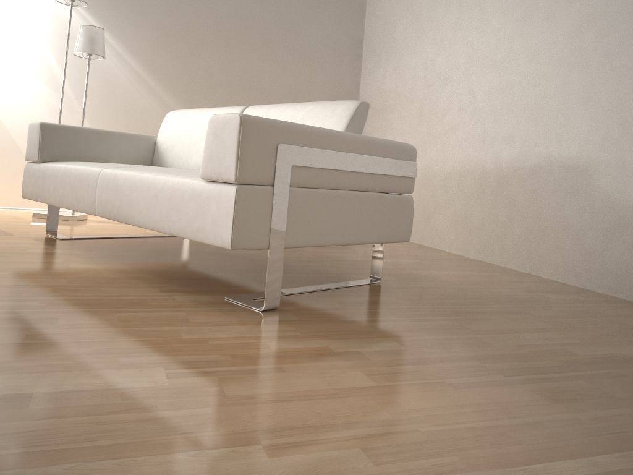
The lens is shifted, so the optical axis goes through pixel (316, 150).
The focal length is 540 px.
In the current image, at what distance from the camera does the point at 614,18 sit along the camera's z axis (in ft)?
8.17

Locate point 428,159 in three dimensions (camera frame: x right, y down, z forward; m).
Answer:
(0.80, 0.06, 3.84)

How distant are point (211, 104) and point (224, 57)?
412 millimetres

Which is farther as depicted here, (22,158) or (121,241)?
(22,158)

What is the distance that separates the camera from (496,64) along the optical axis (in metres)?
3.25

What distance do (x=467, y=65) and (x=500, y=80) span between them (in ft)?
1.20

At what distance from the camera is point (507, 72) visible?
10.3 ft

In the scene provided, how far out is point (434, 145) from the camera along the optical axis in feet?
12.4

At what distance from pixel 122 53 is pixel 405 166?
302 centimetres

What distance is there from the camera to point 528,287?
7.87 ft

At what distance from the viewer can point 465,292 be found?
2179 mm

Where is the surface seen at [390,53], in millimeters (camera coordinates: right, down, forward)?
(619, -816, 4538)

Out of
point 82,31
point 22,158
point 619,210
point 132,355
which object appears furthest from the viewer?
point 22,158

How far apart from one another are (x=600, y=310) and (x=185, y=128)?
210 cm

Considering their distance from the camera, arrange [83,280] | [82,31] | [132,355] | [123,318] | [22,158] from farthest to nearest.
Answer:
[22,158] > [82,31] > [83,280] > [123,318] > [132,355]

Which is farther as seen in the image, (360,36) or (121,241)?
(360,36)

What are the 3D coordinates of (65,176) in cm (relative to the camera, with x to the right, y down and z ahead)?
(-110, 11, 236)

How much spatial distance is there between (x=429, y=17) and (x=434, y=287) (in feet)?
7.84

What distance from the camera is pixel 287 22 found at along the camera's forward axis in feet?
15.7

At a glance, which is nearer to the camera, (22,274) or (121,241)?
(22,274)

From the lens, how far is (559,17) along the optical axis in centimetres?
280

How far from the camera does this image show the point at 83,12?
421 cm

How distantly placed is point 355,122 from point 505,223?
1.38 metres
